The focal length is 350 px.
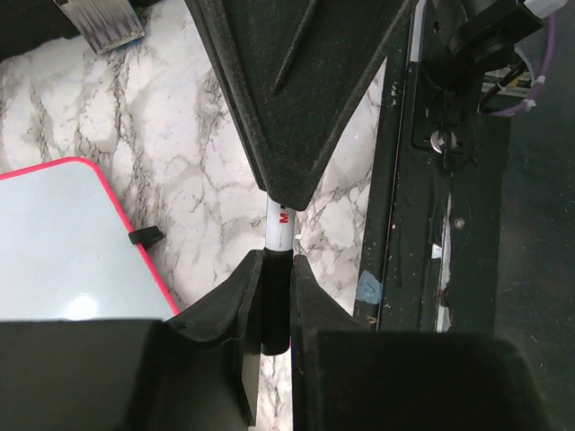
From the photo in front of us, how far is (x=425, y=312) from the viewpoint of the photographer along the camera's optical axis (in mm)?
388

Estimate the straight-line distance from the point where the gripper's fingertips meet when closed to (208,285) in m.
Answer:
0.262

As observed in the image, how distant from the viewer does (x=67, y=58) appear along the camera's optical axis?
0.432 metres

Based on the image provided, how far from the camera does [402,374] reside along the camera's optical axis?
0.104ft

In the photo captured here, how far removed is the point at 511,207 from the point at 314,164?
1.271ft

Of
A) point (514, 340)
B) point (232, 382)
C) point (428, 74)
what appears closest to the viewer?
point (232, 382)

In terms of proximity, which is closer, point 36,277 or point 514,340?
point 36,277

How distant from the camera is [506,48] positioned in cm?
30.2

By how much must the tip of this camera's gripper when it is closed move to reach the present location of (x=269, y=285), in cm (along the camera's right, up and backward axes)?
(-0.1, -0.5, 2.3)

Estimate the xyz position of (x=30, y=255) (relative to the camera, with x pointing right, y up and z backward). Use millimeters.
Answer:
(-240, -33, -321)

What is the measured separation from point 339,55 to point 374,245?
328mm

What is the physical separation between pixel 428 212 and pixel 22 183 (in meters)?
0.427

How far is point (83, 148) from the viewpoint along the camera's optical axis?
41.5cm

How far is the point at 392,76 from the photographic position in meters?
0.430

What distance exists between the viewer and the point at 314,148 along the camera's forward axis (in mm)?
104

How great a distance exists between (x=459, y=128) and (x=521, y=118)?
0.081 m

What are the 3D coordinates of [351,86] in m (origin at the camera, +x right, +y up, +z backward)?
(0.017, 0.038, -0.099)

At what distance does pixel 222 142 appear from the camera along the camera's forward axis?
0.416 meters

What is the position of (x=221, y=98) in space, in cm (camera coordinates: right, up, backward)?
(-8.3, 14.7, -42.4)

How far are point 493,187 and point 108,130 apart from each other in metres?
0.460

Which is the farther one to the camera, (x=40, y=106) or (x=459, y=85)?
(x=40, y=106)

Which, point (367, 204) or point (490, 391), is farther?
point (367, 204)

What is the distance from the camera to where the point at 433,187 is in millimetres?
408

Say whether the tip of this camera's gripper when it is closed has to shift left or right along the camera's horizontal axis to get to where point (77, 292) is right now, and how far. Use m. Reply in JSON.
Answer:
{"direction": "left", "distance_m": 0.193}

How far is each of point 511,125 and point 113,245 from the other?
47.0 centimetres

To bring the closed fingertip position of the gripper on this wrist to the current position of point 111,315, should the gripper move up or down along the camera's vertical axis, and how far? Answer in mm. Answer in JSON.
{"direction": "down", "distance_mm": 72}

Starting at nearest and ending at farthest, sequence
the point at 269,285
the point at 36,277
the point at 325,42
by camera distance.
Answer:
the point at 325,42, the point at 269,285, the point at 36,277
